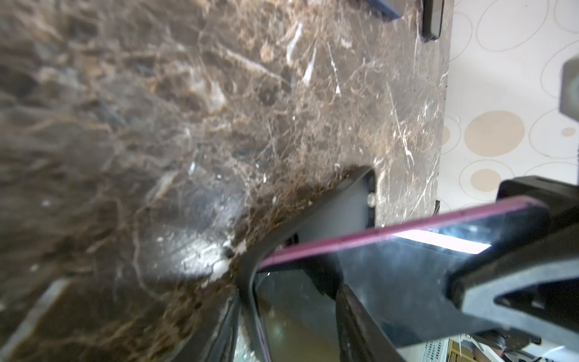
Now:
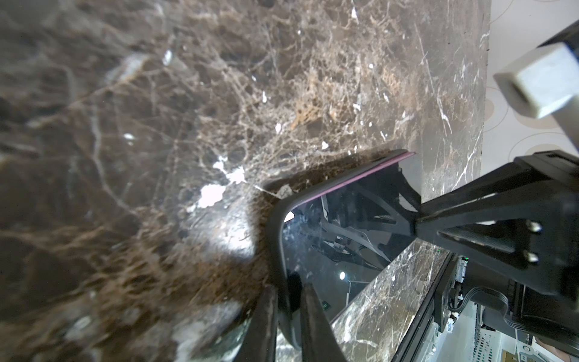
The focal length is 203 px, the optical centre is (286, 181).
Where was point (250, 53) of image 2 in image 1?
[255, 146]
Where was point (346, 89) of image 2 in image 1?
[329, 153]
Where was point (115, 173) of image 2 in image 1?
[149, 271]
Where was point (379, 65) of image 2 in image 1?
[356, 125]
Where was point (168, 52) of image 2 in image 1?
[193, 163]
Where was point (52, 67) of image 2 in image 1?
[106, 201]
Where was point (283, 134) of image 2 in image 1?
[278, 204]
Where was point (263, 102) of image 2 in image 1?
[264, 183]
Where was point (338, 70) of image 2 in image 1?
[323, 139]
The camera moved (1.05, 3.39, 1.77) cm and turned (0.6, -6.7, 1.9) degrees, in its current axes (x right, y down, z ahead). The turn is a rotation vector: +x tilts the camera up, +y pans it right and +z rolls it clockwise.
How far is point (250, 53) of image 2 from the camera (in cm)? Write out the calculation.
Match in image 1: (255, 146)
Lens distortion: small, but non-square pixels can throw off triangulation
Depth by eye ≈ 8.2 cm
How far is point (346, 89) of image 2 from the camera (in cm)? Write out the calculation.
Match in image 1: (329, 153)
Lens distortion: small, but non-square pixels can throw off triangulation
Depth by eye ≈ 12.4 cm
